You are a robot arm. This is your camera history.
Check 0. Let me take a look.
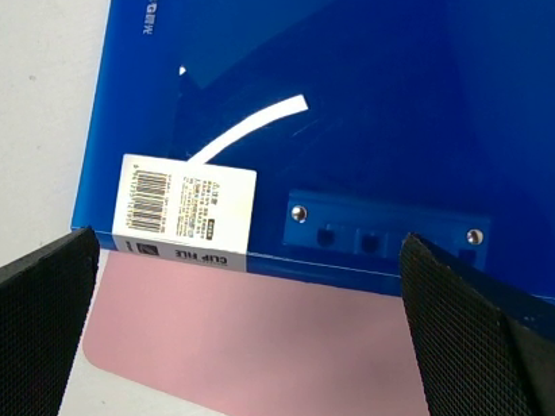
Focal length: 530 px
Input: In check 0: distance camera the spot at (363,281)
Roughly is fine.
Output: About 271 mm
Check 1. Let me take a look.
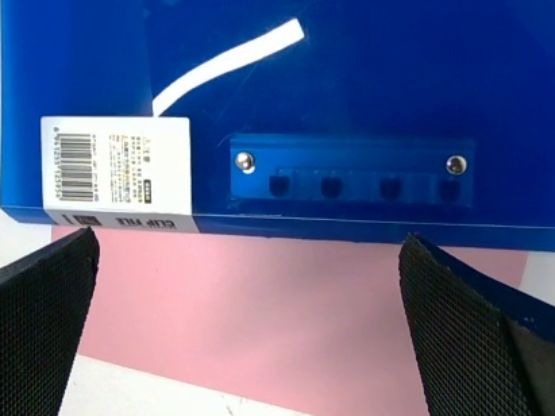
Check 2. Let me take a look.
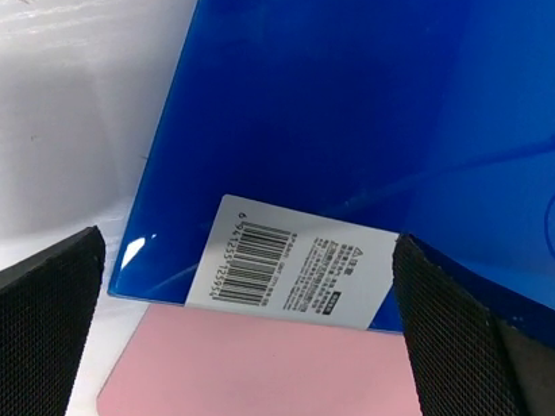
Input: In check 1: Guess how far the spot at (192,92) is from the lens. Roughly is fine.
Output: About 225 mm
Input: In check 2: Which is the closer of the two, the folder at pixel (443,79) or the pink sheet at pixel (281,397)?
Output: The folder
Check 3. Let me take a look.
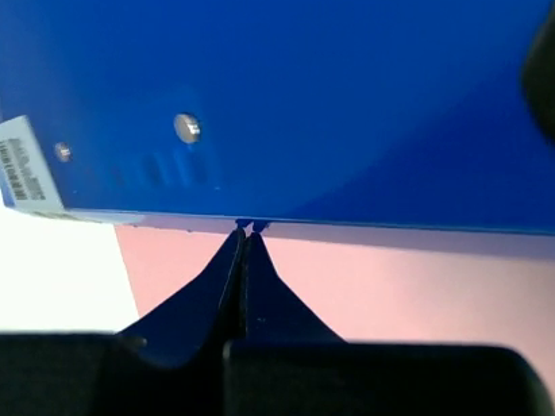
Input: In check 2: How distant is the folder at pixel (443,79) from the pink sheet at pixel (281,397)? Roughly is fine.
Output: About 146 mm
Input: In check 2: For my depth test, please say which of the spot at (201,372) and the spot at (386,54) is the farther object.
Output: The spot at (201,372)
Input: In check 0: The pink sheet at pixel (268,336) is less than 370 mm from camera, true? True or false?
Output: True
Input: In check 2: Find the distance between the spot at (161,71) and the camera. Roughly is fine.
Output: About 146 mm
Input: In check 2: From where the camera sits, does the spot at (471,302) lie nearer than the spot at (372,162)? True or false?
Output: True
